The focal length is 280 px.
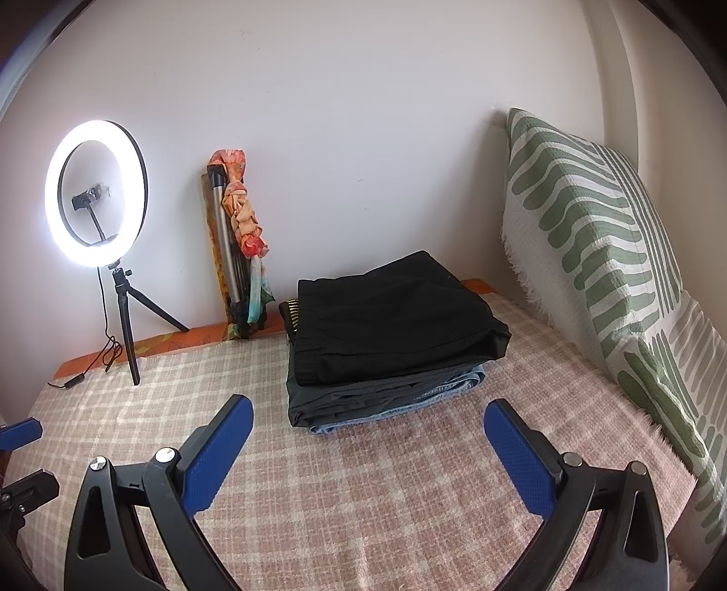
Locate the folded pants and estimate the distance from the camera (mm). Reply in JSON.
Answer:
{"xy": [391, 328], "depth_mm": 320}

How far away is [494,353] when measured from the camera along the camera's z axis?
0.280m

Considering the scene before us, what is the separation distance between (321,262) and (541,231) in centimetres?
43.0

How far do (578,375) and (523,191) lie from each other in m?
0.352

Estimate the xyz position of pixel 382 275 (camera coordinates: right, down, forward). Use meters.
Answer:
(0.029, -0.062, 0.434)

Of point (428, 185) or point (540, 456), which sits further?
point (428, 185)

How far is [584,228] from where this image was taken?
1.156ft

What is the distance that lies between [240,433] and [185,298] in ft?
1.672

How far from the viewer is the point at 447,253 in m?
0.591

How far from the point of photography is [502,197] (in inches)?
21.62

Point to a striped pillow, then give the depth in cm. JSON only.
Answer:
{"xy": [591, 237], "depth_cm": 34.3}

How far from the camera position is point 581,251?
36.8 cm

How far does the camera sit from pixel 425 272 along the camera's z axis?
16.14 inches

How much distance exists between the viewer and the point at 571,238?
15.06 inches

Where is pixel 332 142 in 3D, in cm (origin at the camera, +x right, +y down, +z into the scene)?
(-5.4, -29.9, 41.8)

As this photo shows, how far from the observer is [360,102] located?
0.388m

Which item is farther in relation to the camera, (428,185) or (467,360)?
(428,185)

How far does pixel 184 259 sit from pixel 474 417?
54.6 centimetres

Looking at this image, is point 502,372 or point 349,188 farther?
point 349,188
